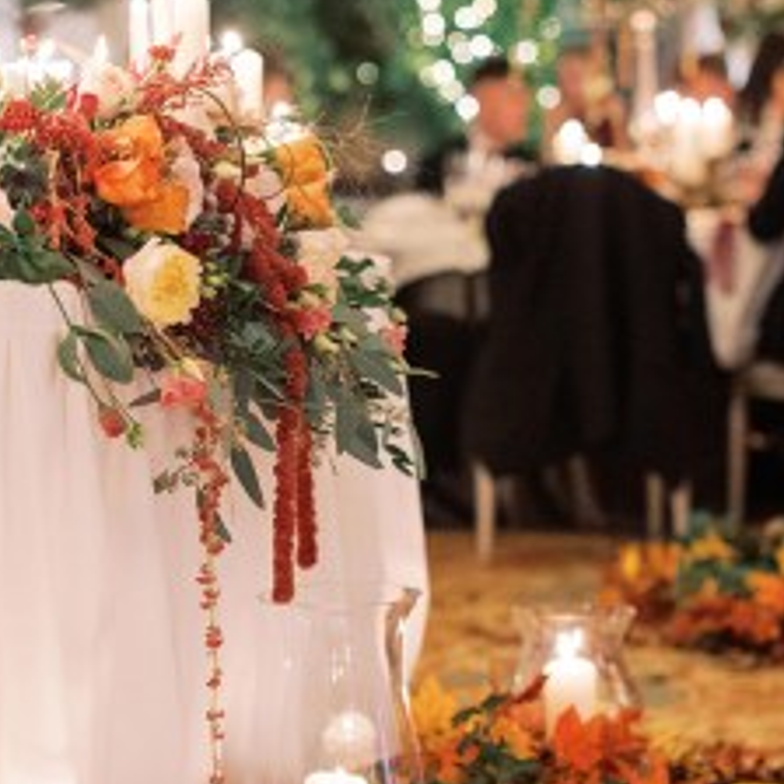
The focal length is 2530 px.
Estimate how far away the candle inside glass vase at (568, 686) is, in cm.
390.0
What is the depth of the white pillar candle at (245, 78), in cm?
332.6
